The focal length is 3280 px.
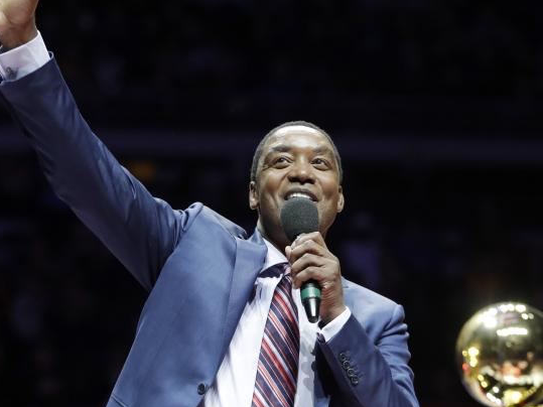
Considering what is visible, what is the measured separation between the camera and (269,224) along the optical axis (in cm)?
757

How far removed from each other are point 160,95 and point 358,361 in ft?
85.8

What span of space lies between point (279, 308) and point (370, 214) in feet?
68.1

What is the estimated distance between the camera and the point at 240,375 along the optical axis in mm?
7163

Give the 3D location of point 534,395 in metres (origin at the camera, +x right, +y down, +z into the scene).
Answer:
(0.59, 0.43, 7.36)

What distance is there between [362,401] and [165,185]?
2158cm

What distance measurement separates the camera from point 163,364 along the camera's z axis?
704 cm

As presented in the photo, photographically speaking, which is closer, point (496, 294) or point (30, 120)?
point (30, 120)

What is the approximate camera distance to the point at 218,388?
23.4 ft

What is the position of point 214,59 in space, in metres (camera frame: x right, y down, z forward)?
(-0.60, -1.49, 34.00)

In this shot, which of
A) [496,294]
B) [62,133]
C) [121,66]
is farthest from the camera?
[121,66]

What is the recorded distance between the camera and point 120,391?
7038 millimetres

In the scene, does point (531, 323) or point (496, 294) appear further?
point (496, 294)

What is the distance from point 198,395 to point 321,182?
2.40 feet

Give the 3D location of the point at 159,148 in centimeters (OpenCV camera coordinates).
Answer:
(-112, -55, 3283)

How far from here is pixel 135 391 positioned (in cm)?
701

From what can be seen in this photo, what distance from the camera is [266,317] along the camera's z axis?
732cm

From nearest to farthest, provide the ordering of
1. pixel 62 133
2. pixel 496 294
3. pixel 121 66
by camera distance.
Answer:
1. pixel 62 133
2. pixel 496 294
3. pixel 121 66

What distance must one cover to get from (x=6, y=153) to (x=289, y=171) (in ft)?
80.6

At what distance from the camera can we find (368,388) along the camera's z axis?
6910 millimetres

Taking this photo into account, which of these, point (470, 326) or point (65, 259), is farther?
point (65, 259)

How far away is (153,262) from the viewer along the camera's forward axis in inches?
290

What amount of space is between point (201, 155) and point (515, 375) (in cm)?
2586
